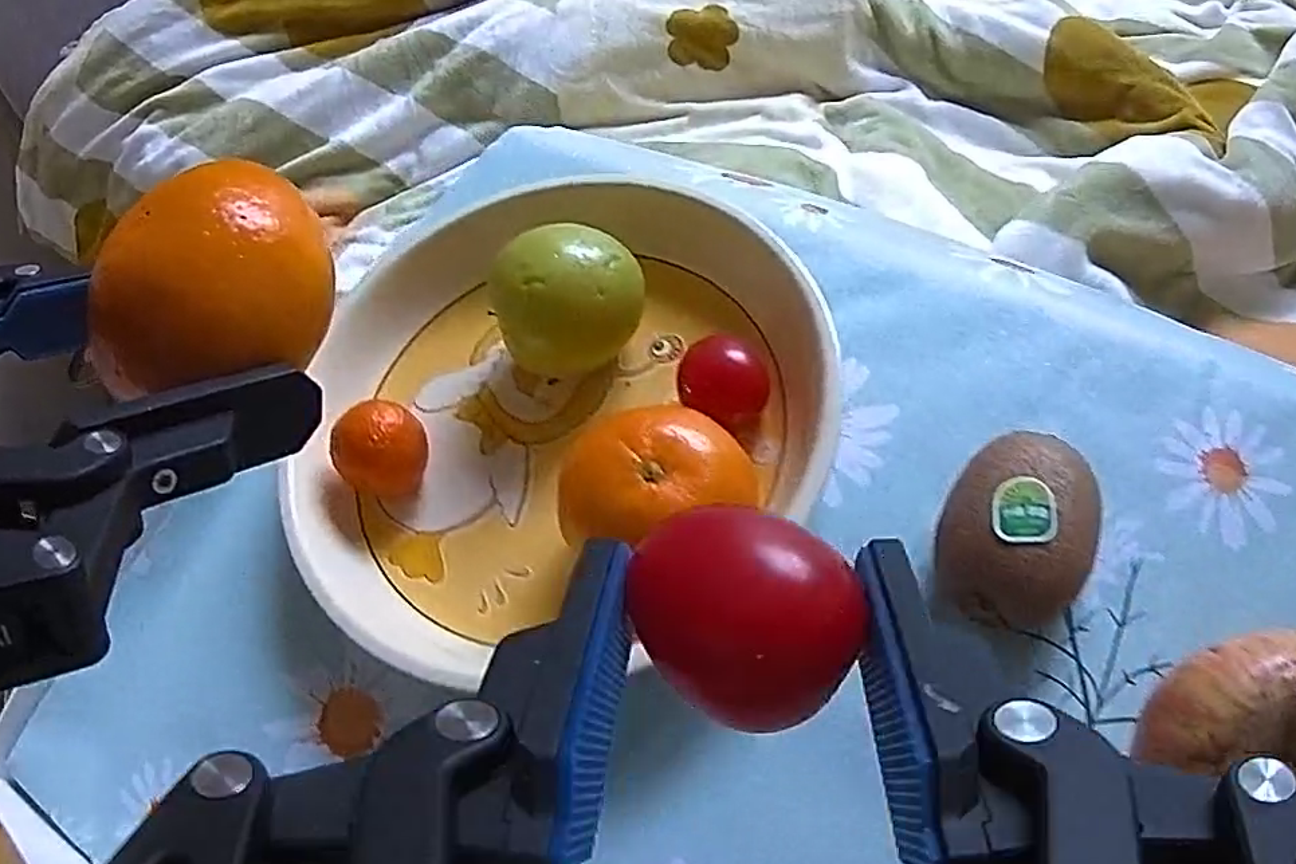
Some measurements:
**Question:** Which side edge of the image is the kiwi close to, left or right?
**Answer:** right

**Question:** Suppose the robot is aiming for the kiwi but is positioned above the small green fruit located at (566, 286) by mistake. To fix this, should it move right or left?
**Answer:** right

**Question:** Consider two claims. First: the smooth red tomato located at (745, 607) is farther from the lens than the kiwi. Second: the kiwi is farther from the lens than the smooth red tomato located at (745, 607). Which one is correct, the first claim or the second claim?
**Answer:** the second claim

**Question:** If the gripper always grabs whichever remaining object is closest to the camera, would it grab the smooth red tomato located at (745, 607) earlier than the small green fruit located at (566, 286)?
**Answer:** yes

